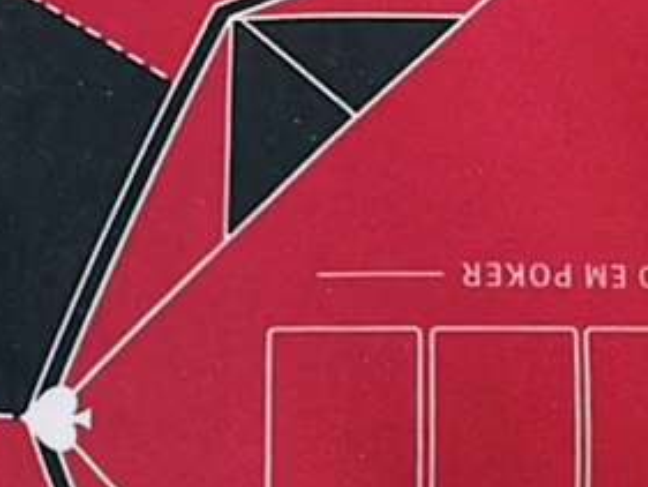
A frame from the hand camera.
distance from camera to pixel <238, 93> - 19 cm
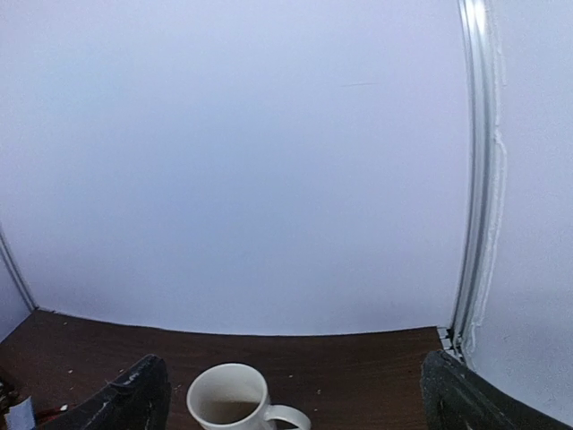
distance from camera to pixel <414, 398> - 38 cm
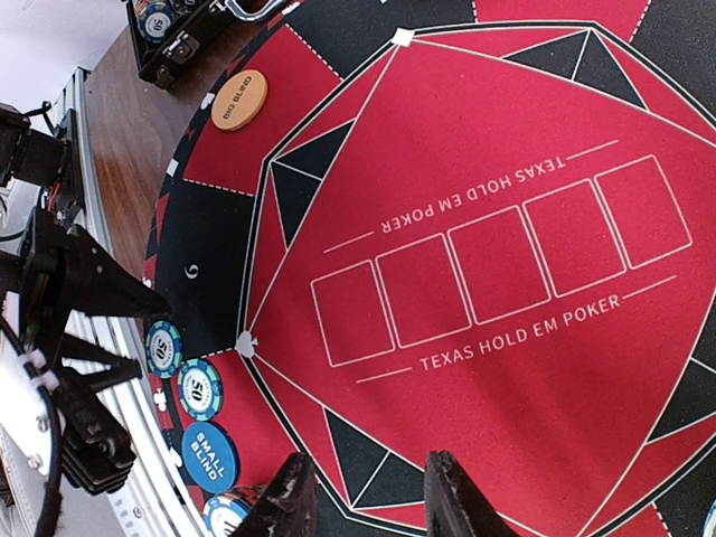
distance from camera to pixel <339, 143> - 20 cm
